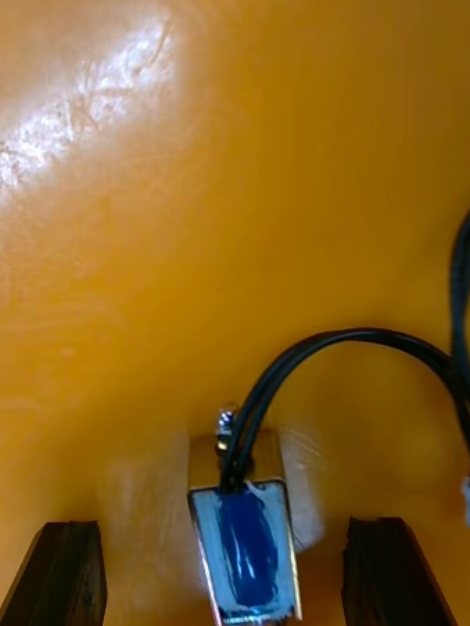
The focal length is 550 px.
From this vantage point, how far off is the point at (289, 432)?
Approximately 3.7 inches.

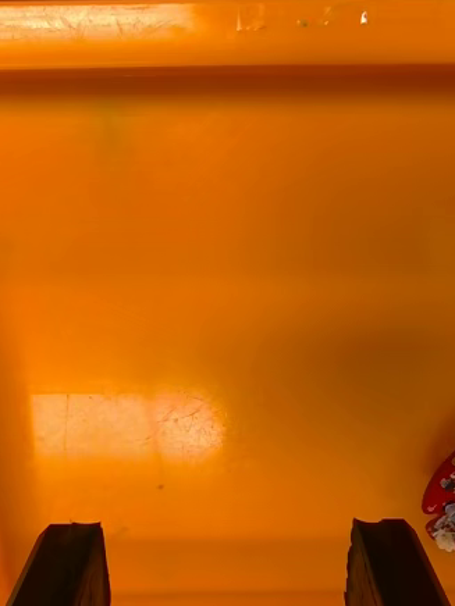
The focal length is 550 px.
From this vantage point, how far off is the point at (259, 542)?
Approximately 11.2 inches.

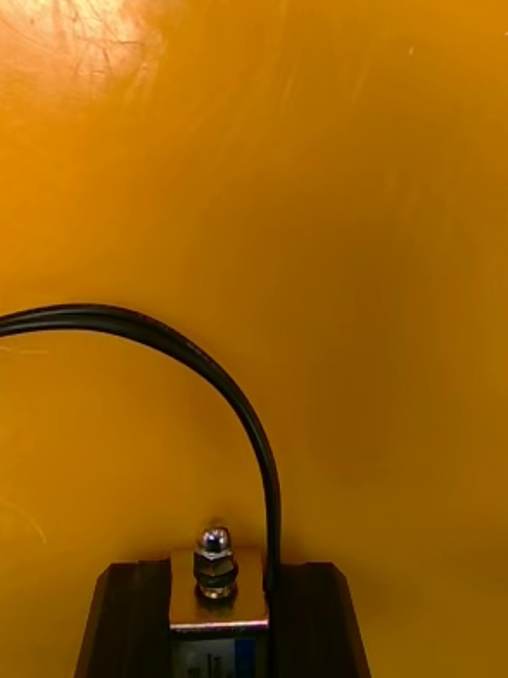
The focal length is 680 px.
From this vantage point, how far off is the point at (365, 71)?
Approximately 3.2 inches.

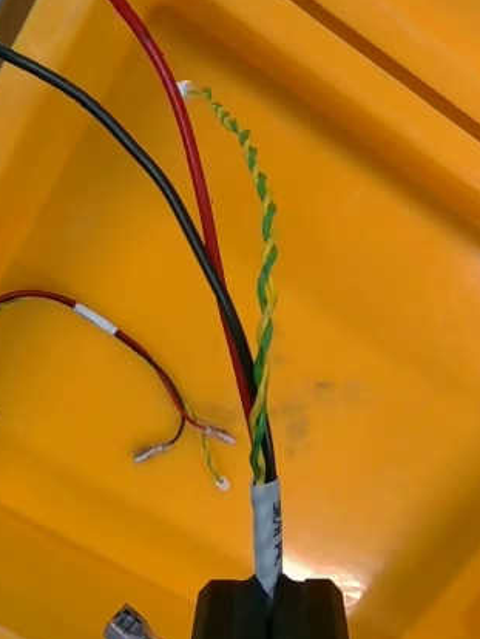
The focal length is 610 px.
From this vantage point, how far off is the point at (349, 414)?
Approximately 12.6 inches.

